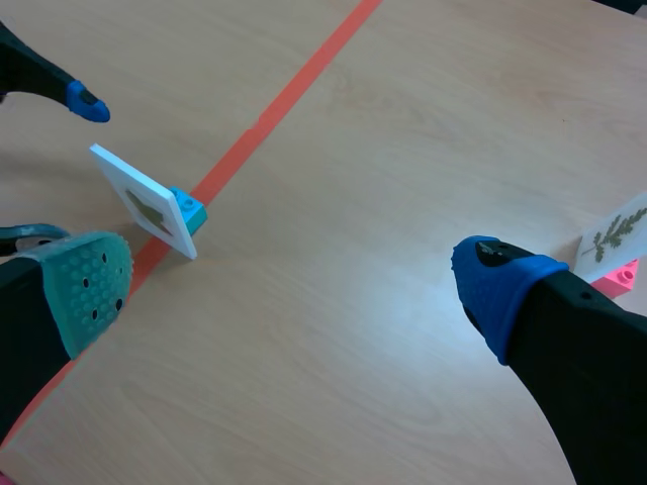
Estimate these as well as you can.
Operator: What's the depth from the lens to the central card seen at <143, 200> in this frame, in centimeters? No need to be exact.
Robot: 27 centimeters, roughly.
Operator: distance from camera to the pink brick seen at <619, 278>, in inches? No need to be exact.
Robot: Looks like 12 inches.
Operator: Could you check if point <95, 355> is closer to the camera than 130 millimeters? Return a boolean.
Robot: false
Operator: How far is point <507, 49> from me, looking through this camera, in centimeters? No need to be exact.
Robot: It's about 44 centimeters away.
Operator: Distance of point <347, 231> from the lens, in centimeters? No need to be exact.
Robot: Maybe 34 centimeters.
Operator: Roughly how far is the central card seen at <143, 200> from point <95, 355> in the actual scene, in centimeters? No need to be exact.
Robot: That's roughly 12 centimeters.
